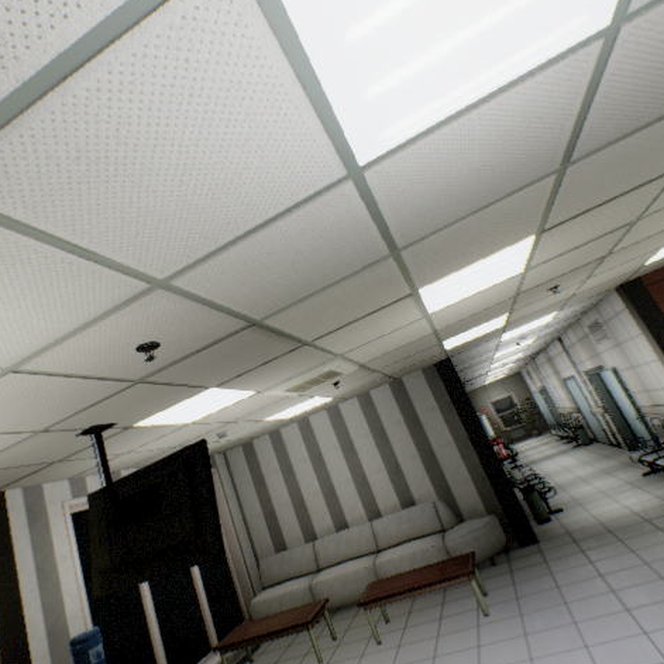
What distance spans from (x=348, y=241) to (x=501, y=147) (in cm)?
82

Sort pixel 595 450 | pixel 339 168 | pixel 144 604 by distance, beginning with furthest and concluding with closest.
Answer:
1. pixel 595 450
2. pixel 144 604
3. pixel 339 168

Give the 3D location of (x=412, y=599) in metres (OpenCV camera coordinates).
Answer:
(1.20, 4.10, 7.02)

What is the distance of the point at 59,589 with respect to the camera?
4990mm

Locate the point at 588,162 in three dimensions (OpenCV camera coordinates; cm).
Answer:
(143, -95, 265)

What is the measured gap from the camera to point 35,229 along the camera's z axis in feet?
4.67

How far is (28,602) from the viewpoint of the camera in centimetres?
462

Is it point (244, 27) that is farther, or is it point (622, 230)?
point (622, 230)

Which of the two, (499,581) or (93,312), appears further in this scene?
(499,581)

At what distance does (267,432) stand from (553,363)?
1118cm

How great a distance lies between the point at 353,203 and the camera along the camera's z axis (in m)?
2.05

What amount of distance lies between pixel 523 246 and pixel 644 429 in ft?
25.5

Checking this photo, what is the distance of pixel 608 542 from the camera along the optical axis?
6534mm

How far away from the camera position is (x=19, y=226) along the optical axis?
1.38 meters

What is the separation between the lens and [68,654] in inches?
188

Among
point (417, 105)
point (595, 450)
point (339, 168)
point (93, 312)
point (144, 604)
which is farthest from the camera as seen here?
point (595, 450)

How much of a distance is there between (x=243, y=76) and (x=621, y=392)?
1072cm

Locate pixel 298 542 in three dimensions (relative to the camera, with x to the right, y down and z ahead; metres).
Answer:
(-0.68, 4.05, 8.68)

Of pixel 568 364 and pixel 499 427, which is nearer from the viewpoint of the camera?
pixel 568 364

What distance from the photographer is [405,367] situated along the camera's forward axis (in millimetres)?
7549

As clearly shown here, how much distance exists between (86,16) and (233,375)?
3.28 m

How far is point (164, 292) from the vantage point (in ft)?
6.95

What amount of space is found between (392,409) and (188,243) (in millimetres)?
7209
